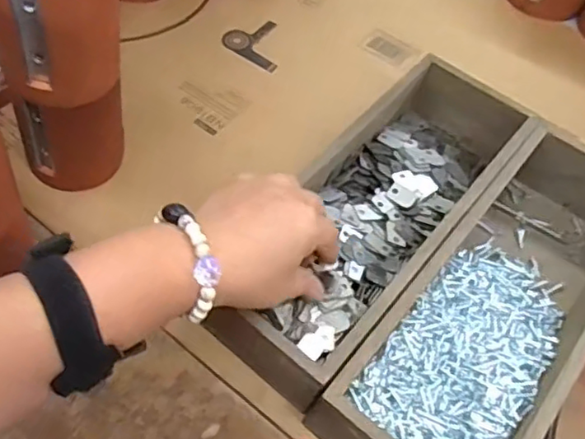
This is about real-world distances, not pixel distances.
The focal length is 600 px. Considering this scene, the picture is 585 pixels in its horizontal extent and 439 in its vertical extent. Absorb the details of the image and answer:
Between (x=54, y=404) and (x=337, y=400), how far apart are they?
18.0 centimetres

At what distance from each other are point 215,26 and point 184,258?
13.41 inches

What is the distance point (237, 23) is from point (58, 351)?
40.2 cm

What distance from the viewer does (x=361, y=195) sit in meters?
0.463

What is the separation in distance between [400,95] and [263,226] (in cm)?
21.8

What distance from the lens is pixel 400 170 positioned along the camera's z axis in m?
0.481

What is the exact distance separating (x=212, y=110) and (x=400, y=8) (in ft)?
0.769

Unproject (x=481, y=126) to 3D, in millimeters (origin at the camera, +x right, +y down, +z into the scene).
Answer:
(148, -76, 520)

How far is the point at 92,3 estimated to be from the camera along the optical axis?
1.049 feet

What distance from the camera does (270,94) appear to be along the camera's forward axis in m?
0.547

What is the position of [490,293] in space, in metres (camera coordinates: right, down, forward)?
(0.128, 0.049, 0.437)

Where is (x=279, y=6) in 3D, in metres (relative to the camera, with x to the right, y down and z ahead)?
(-0.015, -0.213, 0.601)

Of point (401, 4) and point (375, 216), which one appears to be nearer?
point (375, 216)

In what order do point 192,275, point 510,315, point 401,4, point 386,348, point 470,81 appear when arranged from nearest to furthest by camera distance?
1. point 192,275
2. point 386,348
3. point 510,315
4. point 470,81
5. point 401,4

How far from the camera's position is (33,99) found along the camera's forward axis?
1.185ft

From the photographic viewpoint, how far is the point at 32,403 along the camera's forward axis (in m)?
0.268

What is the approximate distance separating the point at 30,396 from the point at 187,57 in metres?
0.358

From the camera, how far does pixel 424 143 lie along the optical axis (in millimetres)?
517

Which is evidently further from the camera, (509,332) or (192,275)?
(509,332)

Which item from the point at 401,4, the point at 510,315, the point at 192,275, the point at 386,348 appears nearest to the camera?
the point at 192,275

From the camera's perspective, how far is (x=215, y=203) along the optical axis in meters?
0.338

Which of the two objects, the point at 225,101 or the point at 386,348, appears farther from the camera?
the point at 225,101

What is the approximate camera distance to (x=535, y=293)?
1.529ft
